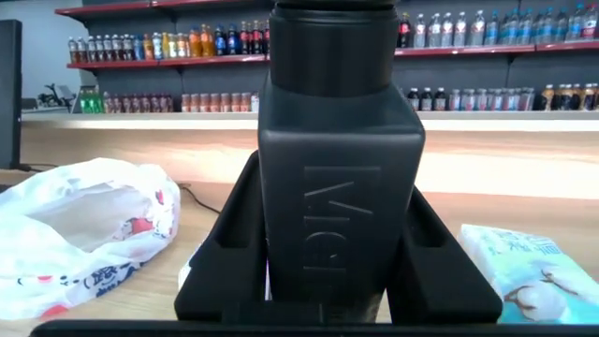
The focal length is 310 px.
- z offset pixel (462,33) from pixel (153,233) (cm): 142.3
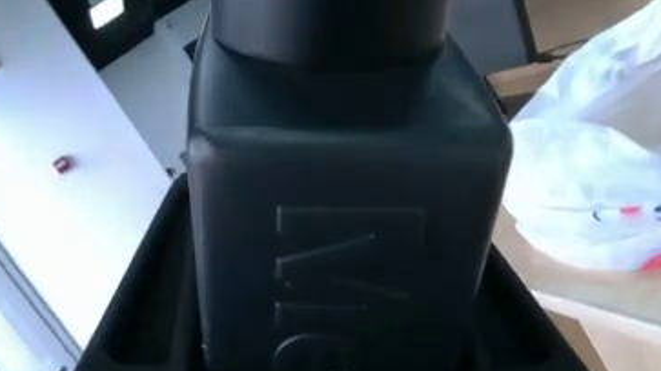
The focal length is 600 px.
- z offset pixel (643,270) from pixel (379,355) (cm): 37.4
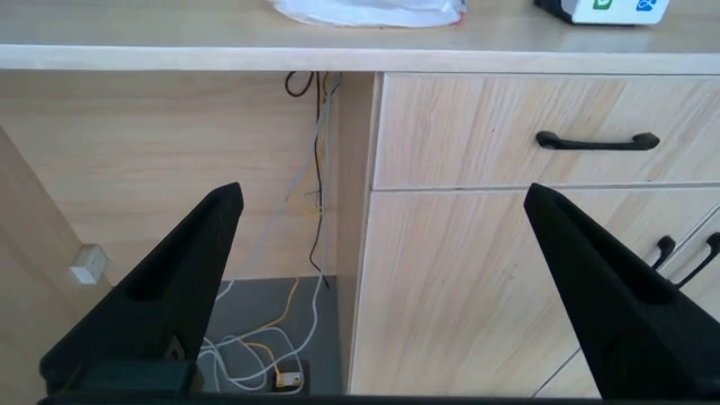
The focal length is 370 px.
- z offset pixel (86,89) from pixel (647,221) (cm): 29.2
